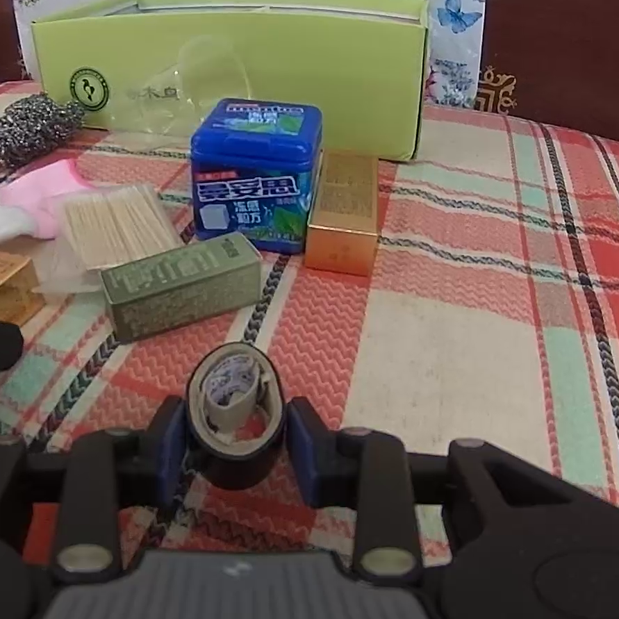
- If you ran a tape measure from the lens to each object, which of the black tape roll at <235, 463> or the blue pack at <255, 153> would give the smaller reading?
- the black tape roll
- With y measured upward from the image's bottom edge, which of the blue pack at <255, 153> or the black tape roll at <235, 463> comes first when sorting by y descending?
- the blue pack
